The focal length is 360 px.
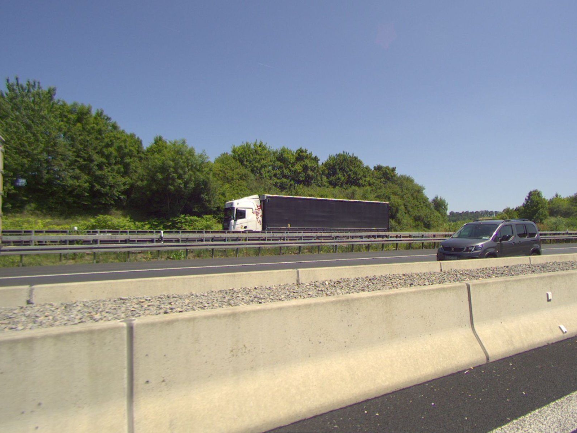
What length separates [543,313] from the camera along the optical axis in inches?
186

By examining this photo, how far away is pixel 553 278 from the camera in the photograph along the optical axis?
16.3ft

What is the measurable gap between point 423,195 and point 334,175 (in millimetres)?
17566

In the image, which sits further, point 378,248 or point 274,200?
point 274,200

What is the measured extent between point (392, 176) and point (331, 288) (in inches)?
2488

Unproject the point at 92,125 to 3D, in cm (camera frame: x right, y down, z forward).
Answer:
(-1959, -874, 3639)

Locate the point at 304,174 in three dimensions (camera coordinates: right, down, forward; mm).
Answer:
(2448, -6067, 53346)

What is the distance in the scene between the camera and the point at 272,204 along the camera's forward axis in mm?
29445

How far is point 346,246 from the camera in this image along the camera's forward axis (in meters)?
25.3

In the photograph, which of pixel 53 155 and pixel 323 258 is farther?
pixel 323 258

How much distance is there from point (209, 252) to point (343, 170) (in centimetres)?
4301

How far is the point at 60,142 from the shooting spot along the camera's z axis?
9187mm

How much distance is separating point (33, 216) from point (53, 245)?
0.79 metres

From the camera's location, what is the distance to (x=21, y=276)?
1061cm

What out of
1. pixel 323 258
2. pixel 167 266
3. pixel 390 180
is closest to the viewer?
pixel 167 266

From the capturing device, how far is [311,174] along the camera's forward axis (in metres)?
52.9

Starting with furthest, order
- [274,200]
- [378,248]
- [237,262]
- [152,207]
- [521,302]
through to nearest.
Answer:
1. [152,207]
2. [274,200]
3. [378,248]
4. [237,262]
5. [521,302]

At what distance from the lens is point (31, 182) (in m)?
8.89

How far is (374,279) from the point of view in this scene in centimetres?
582

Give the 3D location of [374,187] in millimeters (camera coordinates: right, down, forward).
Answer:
(14153, -4485, 57679)

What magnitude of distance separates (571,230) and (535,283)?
143 ft

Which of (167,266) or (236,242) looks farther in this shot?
(236,242)

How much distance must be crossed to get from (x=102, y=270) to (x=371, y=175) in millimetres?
58679
